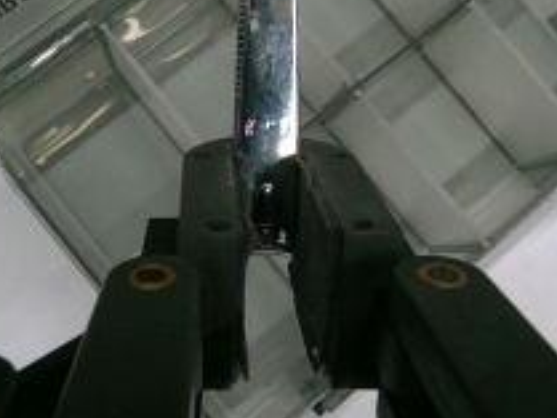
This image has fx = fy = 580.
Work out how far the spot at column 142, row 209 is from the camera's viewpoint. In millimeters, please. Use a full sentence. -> The spot at column 142, row 209 is at a depth of 205 millimeters.
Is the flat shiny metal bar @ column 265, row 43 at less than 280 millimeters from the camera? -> Yes.
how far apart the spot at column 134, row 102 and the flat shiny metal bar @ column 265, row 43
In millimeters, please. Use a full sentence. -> The flat shiny metal bar @ column 265, row 43 lies at a distance from the spot at column 134, row 102 of about 106 millimeters.
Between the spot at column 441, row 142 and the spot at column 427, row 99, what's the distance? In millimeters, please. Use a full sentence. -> The distance separating the spot at column 441, row 142 and the spot at column 427, row 99 is roughly 17 millimeters.
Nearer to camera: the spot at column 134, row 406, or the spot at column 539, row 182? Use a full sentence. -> Out of the spot at column 134, row 406 and the spot at column 539, row 182, closest to the camera is the spot at column 134, row 406.
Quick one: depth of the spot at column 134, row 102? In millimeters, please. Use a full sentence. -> The scene depth at the spot at column 134, row 102 is 208 millimeters.
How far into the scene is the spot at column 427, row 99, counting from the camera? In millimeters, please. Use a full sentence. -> Seen from the camera, the spot at column 427, row 99 lies at a depth of 226 millimeters.
